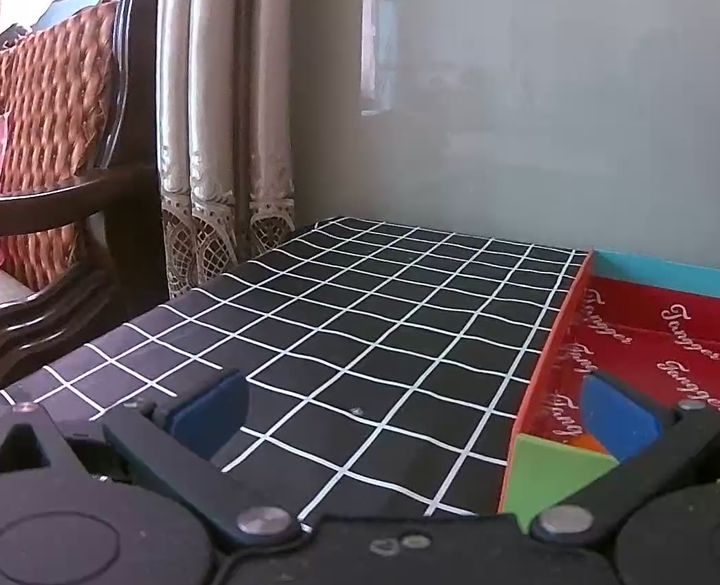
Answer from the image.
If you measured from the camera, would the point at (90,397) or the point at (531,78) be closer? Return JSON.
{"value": "point at (90,397)"}
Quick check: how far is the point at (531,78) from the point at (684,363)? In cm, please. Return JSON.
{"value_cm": 37.0}
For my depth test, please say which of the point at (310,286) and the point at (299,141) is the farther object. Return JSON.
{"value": "point at (299,141)"}
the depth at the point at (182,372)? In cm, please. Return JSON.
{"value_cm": 30.8}
